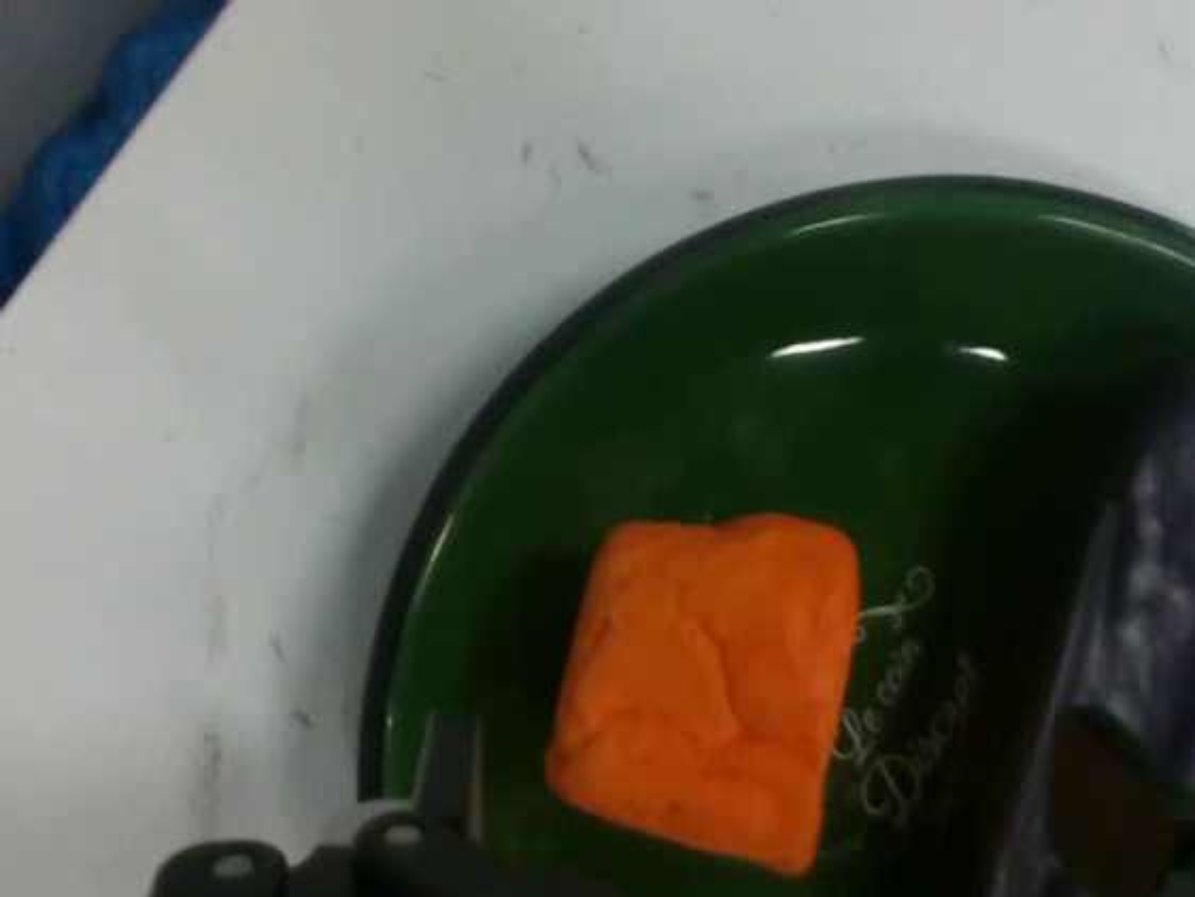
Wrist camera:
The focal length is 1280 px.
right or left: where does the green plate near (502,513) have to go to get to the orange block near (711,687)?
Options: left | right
right

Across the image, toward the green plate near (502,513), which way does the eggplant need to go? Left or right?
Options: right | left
left

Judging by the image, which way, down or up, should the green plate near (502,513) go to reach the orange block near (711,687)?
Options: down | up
down

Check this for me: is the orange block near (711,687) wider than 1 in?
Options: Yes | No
Yes

